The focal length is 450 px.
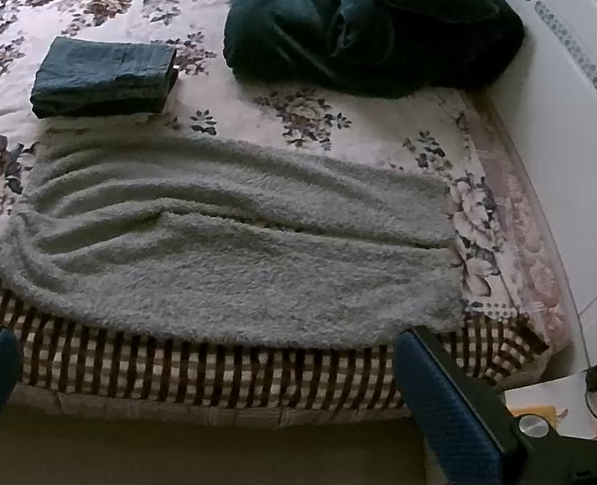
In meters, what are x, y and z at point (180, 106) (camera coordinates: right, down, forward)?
(-0.278, -0.325, 0.993)

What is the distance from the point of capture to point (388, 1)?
3.206 ft

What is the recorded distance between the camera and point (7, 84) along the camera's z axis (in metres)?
0.943

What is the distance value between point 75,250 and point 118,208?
12.0 cm

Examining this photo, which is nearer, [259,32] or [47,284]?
[47,284]

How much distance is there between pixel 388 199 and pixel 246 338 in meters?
0.443

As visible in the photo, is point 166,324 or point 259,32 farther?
point 259,32

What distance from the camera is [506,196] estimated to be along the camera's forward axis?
1040 millimetres

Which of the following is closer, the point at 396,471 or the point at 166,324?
the point at 166,324

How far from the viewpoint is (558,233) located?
3.274 ft

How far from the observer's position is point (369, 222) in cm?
89.5

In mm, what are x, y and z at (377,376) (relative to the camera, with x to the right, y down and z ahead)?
(147, 238, 754)

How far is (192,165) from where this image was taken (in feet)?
2.983

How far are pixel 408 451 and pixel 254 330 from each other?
2.313 ft

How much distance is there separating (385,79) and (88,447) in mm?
1243

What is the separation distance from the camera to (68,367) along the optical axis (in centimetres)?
65.7

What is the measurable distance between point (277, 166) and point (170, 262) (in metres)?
0.316

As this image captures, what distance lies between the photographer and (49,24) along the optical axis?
3.600 ft

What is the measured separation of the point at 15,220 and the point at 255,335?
52.2cm

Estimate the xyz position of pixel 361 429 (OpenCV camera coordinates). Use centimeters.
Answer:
(18.9, 51.2, 113.6)

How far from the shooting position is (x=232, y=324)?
2.402ft
